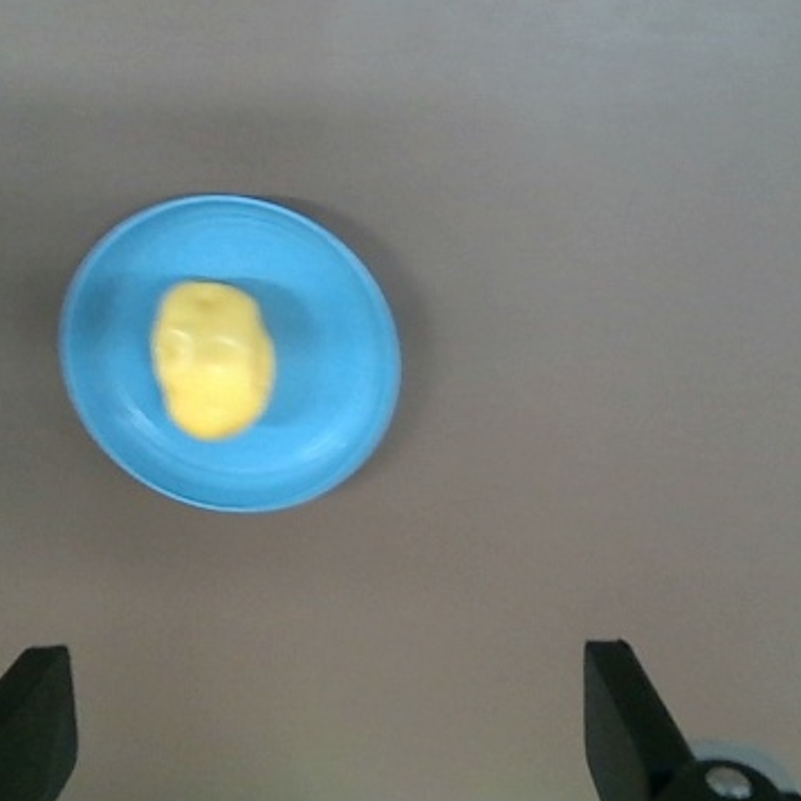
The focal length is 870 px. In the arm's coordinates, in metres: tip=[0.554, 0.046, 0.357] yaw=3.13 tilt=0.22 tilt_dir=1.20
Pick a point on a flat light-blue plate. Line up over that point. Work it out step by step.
Flat light-blue plate: pixel (324, 398)
Going straight down, the gripper lands at: (410, 248)
Gap right in the image ≈ -0.053 m
Gap up in the image ≈ -0.093 m
Image right, in the arm's axes = (cos(yaw), sin(yaw)) = (cos(3.13), sin(3.13)) = (-1.000, 0.012)
Image up, in the arm's axes = (-sin(yaw), cos(yaw)) = (-0.012, -1.000)
Move = gap right * image right + gap up * image up = -0.053 * (-1.000, 0.012) + (-0.093) * (-0.012, -1.000) = (0.054, 0.092) m
Target = tip + move = (0.554, 0.046) + (0.054, 0.092) = (0.608, 0.138) m
Length of the move = sqrt(0.054^2 + 0.092^2) = 0.107 m
Lined up to begin with (within 0.02 m)? 0.107 >= 0.02, so no
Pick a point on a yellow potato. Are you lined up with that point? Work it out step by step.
Yellow potato: pixel (212, 360)
Going straight down, the gripper lands at: (410, 248)
Gap right in the image ≈ -0.106 m
Gap up in the image ≈ -0.050 m
Image right, in the arm's axes = (cos(yaw), sin(yaw)) = (cos(3.13), sin(3.13)) = (-1.000, 0.012)
Image up, in the arm's axes = (-sin(yaw), cos(yaw)) = (-0.012, -1.000)
Move = gap right * image right + gap up * image up = -0.106 * (-1.000, 0.012) + (-0.050) * (-0.012, -1.000) = (0.107, 0.049) m
Target = tip + move = (0.554, 0.046) + (0.107, 0.049) = (0.661, 0.095) m
Length of the move = sqrt(0.107^2 + 0.049^2) = 0.118 m
Lined up (within 0.02 m)? 0.118 >= 0.02, so no
